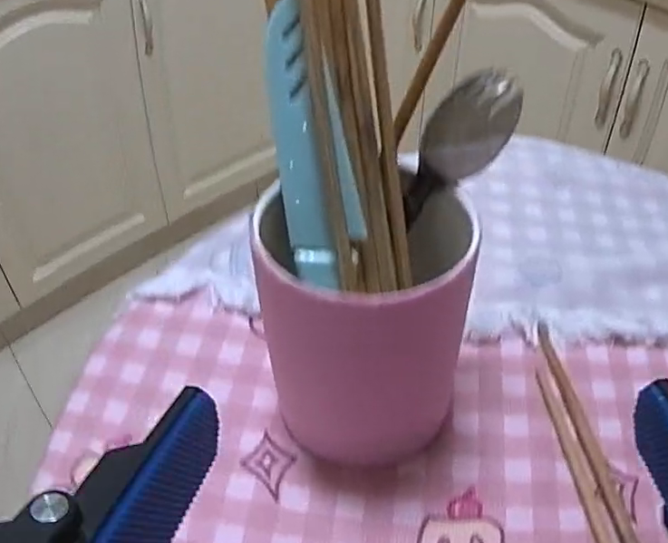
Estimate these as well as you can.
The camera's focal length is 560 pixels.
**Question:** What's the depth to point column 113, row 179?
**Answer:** 116.4 centimetres

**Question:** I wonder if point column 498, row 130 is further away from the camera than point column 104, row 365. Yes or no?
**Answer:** no

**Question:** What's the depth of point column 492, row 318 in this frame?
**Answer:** 29.3 centimetres

